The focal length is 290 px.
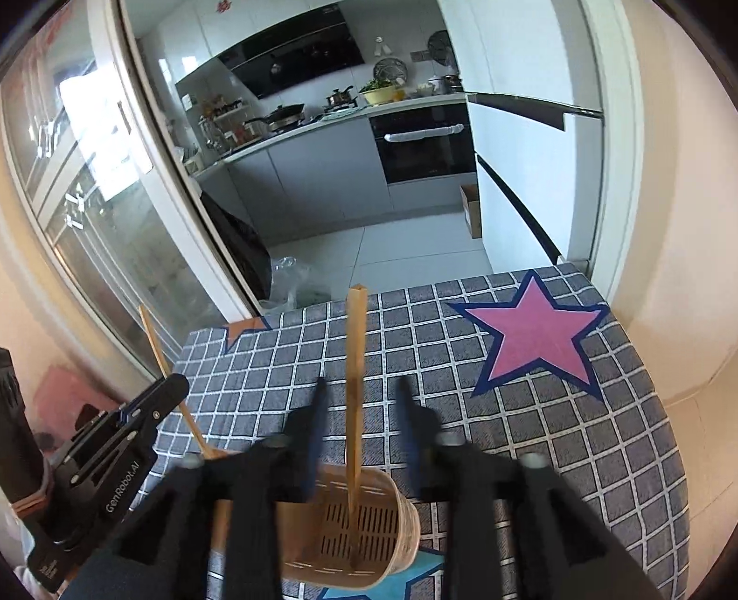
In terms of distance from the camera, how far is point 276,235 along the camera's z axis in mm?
2029

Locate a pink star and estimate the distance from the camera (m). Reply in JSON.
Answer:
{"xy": [536, 336], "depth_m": 0.325}

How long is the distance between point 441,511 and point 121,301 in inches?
32.56

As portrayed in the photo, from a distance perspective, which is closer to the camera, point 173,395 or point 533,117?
point 173,395

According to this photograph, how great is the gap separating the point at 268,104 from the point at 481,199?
5.890 feet

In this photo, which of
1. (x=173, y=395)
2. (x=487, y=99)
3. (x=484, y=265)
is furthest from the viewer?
(x=484, y=265)

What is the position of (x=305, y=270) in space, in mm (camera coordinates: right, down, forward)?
(-236, -111, 1049)

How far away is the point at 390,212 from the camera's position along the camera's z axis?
6.063 feet

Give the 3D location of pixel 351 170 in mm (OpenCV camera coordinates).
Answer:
(-108, -818, 1680)

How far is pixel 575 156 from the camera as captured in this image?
1.045ft

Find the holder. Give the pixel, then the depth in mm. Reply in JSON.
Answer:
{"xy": [368, 532], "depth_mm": 197}

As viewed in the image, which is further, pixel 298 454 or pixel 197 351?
pixel 197 351

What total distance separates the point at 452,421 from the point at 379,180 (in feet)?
5.52

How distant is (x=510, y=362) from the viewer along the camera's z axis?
31.0 cm

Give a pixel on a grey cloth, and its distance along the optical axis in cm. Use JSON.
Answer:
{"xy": [531, 443], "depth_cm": 23.0}

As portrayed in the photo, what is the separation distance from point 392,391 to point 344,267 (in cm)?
135.3

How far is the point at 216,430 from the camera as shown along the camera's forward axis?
33.7 cm

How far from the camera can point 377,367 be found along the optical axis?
36.0cm

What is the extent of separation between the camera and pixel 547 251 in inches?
21.05

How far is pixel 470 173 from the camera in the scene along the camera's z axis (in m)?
1.61
